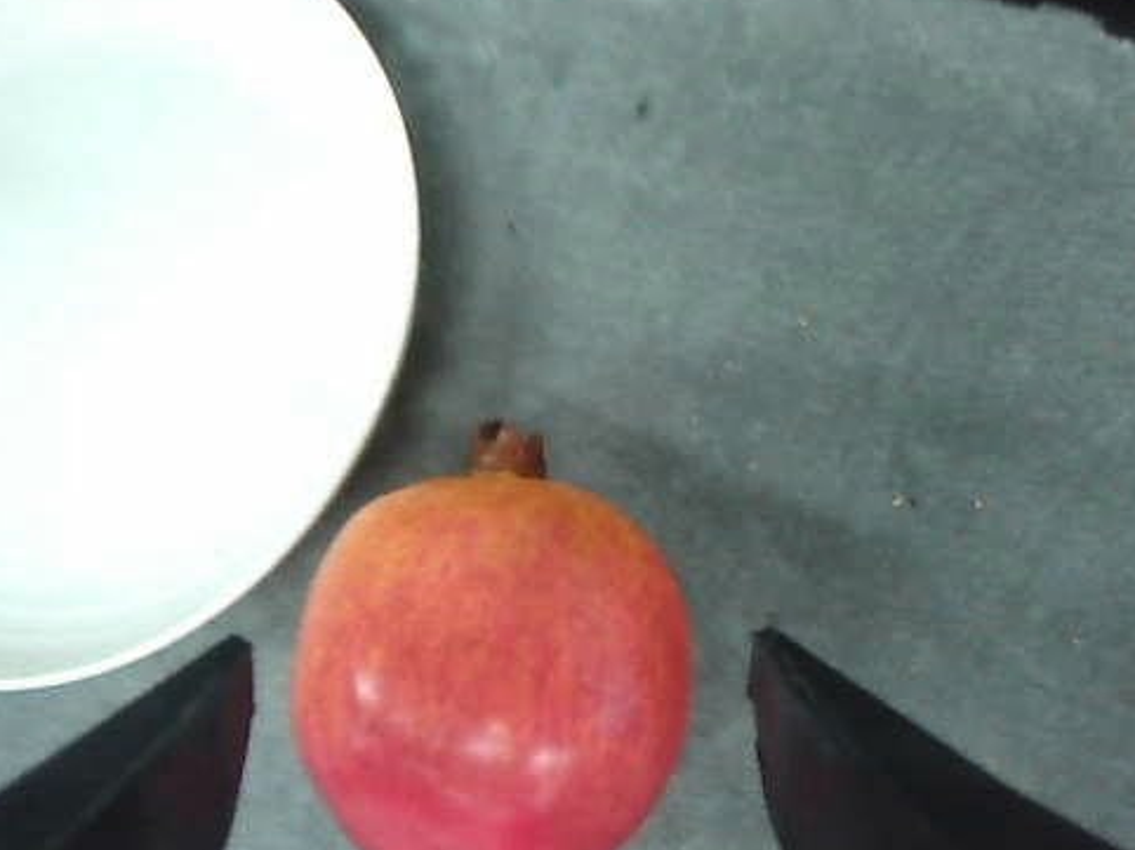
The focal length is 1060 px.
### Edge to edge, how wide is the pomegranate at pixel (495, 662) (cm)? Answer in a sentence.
To grasp the pomegranate at pixel (495, 662), the gripper must open about 7.5 cm.

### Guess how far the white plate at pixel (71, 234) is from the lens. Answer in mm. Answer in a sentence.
The z-distance from the camera to the white plate at pixel (71, 234) is 292 mm.

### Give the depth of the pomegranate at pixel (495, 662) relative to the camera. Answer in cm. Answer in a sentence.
In this image, the depth of the pomegranate at pixel (495, 662) is roughly 17.4 cm.

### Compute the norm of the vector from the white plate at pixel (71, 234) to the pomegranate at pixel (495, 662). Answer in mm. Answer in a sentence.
In the real scene, the white plate at pixel (71, 234) and the pomegranate at pixel (495, 662) are separated by 189 mm, point to point.

